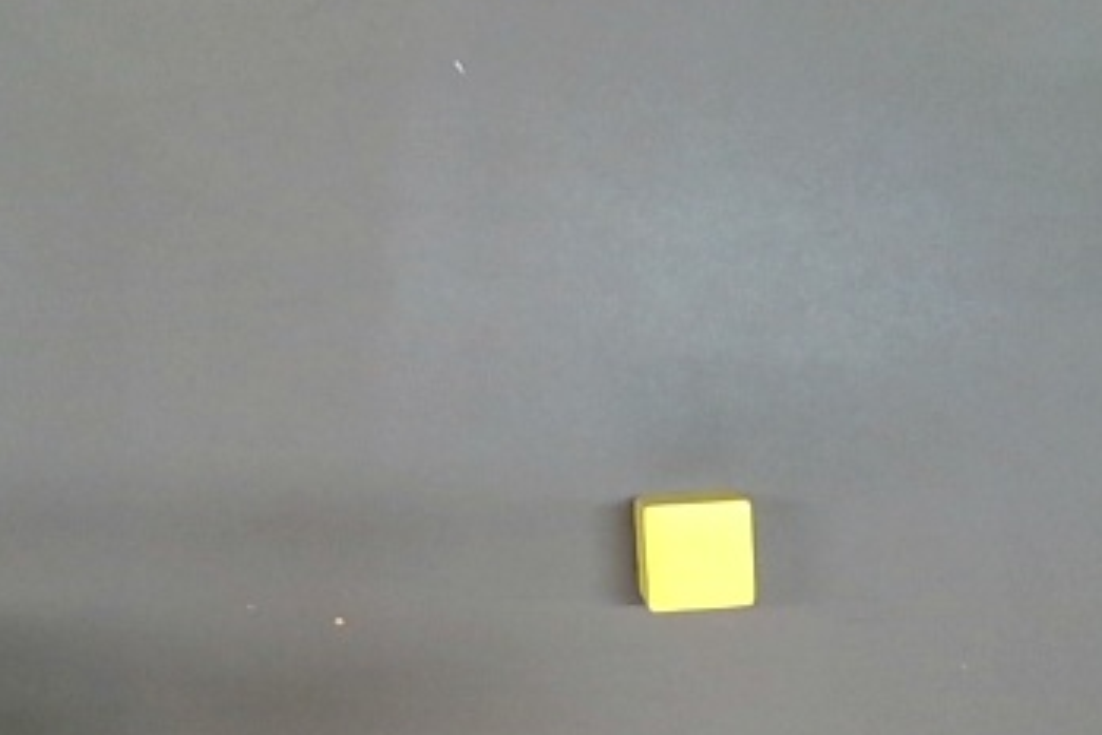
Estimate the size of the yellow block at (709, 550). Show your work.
Actual size ≈ 5.2 cm
Opposite edges: (637, 556), (751, 548)
Size in the image = √((751 - 637)² + (556 - 548)²) = 114 px
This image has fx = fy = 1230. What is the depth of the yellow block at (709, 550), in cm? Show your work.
Depth = focal length · actual size / size in the image = 1230 · 5.2 / 114 = 56.1 cm
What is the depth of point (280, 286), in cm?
59.7
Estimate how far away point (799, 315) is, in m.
0.593
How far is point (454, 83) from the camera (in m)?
0.583
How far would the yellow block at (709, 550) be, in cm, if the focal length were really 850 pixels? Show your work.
Depth = focal length · actual size / size in the image = 850 · 5.2 / 114 = 38.8 cm
